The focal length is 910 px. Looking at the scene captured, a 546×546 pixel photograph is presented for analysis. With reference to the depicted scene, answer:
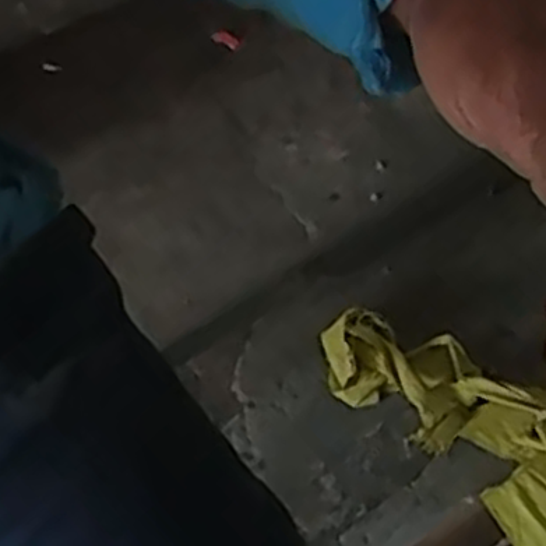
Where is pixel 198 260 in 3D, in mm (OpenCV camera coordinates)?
(-103, -21, 1341)

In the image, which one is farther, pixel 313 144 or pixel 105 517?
pixel 313 144

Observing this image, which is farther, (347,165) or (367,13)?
(347,165)

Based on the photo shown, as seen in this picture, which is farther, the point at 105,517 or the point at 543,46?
the point at 105,517

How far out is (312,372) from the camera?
119.6cm

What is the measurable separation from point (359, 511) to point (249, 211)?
18.76 inches

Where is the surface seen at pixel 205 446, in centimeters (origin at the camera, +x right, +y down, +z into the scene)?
(-3.3, 8.9, 50.4)

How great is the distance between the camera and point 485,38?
0.229 metres

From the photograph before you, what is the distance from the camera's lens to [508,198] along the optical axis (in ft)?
4.120

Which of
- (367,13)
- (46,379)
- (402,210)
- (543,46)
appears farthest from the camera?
(402,210)

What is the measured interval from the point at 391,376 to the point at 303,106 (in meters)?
0.535

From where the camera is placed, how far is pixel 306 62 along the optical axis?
152.2 centimetres

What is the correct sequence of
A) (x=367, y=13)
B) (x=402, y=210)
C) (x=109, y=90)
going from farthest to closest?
(x=109, y=90) → (x=402, y=210) → (x=367, y=13)

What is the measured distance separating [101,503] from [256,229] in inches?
35.77

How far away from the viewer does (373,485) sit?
3.620ft

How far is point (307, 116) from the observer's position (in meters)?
1.457

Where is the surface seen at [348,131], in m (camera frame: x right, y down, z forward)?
(0.117, -0.220, 1.411)

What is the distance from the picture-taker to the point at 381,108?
4.675ft

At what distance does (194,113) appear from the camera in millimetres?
1499

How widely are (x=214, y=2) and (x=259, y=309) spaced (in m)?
0.658

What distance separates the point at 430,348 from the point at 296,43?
653mm

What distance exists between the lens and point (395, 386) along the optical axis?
44.81 inches

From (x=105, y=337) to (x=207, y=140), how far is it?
103.9cm
